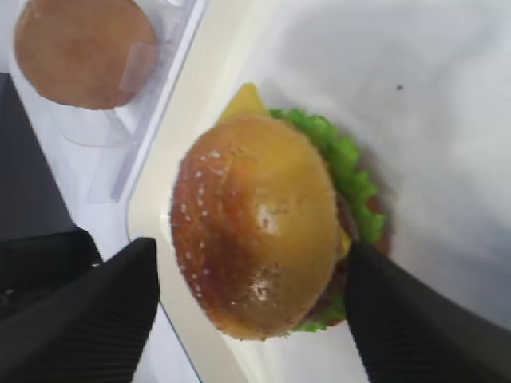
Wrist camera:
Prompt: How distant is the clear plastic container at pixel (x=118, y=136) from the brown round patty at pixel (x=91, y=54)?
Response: 93 mm

